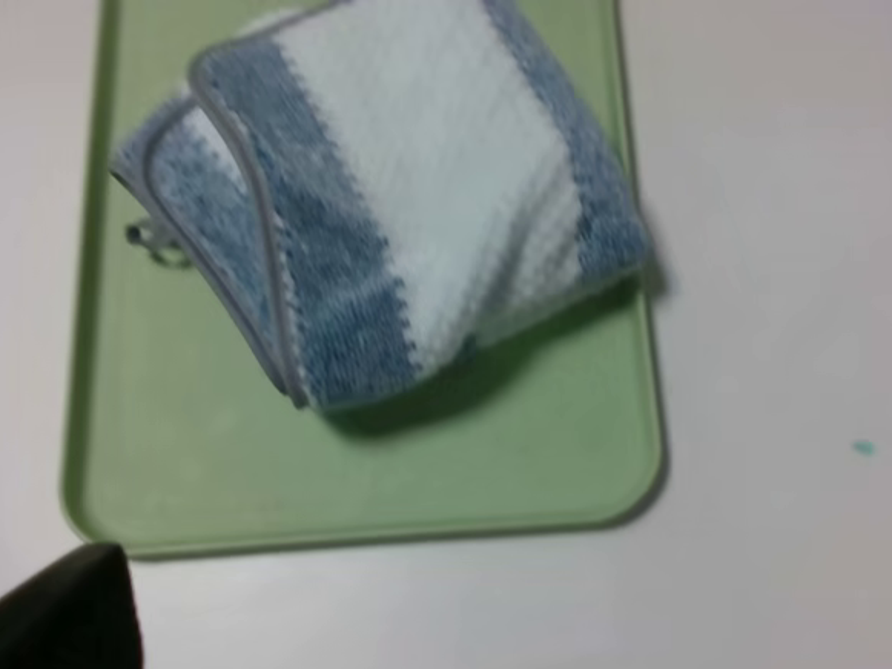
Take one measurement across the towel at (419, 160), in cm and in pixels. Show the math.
True size ≈ 18.0 cm
Edge pixels: (203, 272), (570, 83)
Size in the image = √((570 - 203)² + (272 - 83)²) = 413 px
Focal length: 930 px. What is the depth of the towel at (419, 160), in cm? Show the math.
Distance from the camera = focal length × true size / size in the image = 930 × 18.0 / 413 = 40.5 cm
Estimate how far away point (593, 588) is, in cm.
40.5
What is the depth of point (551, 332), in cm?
43.9
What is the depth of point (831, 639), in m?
0.12
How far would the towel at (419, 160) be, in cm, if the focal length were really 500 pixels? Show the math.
Distance from the camera = focal length × true size / size in the image = 500 × 18.0 / 413 = 21.8 cm
